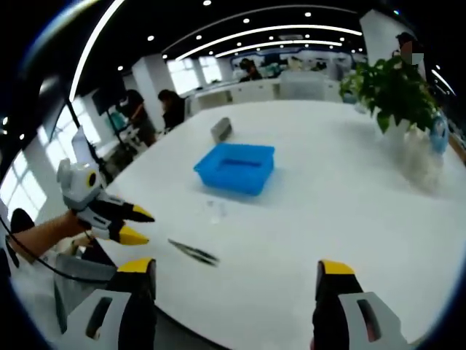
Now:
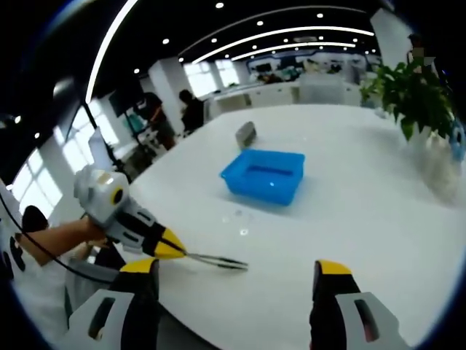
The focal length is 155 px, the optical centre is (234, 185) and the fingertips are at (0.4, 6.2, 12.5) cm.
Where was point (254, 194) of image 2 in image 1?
[226, 185]
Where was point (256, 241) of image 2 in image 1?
[227, 230]
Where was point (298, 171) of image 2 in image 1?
[268, 163]
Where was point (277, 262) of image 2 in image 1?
[247, 250]
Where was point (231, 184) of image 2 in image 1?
[205, 177]
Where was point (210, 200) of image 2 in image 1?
[184, 193]
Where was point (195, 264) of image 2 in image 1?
[169, 253]
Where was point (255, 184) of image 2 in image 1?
[227, 177]
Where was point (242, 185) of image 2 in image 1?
[215, 178]
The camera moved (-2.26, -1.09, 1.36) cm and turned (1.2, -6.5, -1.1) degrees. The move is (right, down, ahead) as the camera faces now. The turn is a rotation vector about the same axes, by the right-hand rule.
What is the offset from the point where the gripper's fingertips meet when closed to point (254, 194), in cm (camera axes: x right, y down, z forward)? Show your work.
In image 1: (226, 185)
Lens distortion: too large to triangulate
Estimated depth ≈ 33.2 cm
Right of the camera = (x − centre x) × depth / focal length = (254 − 234) × 33.2 / 155 = 4.3 cm
Down from the camera = (y − centre y) × depth / focal length = (194 − 185) × 33.2 / 155 = 1.9 cm
From the fingertips = (right, down, depth) − fingertips = (4.3, 1.9, 33.2) − (0.4, 6.2, 12.5) = (3.9, -4.3, 20.7) cm
Between the fingers? no
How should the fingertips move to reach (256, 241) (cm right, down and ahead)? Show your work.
In image 1: (227, 230)
Lens distortion: too large to triangulate
Estimated depth ≈ 25.8 cm
Right of the camera ≈ 3.8 cm
Down from the camera ≈ 10.0 cm
From the fingertips = (right, down, depth) − fingertips = (3.8, 10.0, 25.8) − (0.4, 6.2, 12.5) = (3.4, 3.8, 13.3) cm
Between the fingers? no
